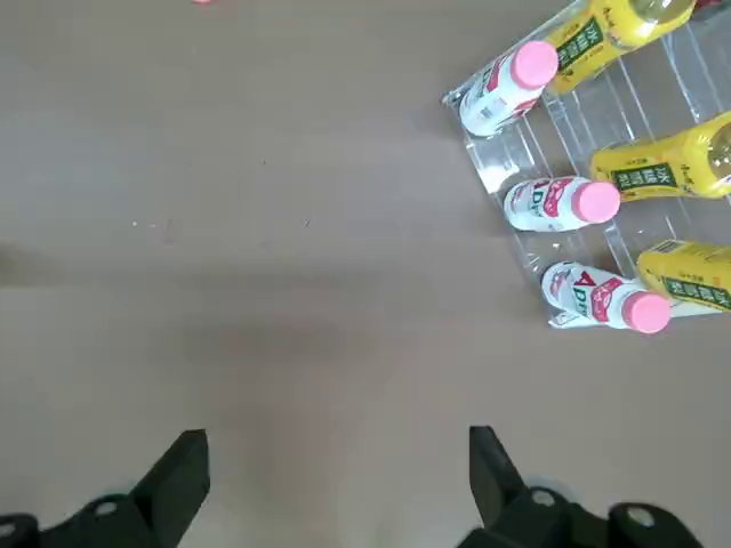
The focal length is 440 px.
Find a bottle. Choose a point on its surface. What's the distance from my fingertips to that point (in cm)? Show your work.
Where the fingertips would meet: pixel (343, 430), depth ≈ 15.6 cm
Bottle: pixel (508, 86), depth ≈ 42.5 cm
Forward = object depth - fingertip depth = 42.5 - 15.6 = 26.9 cm
Right of the fingertips ≈ 14.5 cm
Down from the fingertips ≈ -23.8 cm
Straight-line distance = √(forward² + right² + down²) = √(26.9² + 14.5² + (-23.8)²) = 38.7 cm
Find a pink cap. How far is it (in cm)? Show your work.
Location: (533, 69)
Opposite edges: (512, 65), (557, 65)
Apparent size = 557 - 512 = 45 px
True size ≈ 4.0 cm
Depth = focal length × true size / apparent size = 440 × 4.0 / 45 = 39.1 cm
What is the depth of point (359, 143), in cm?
59.7
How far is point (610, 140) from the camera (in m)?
0.566
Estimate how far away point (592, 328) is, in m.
0.630
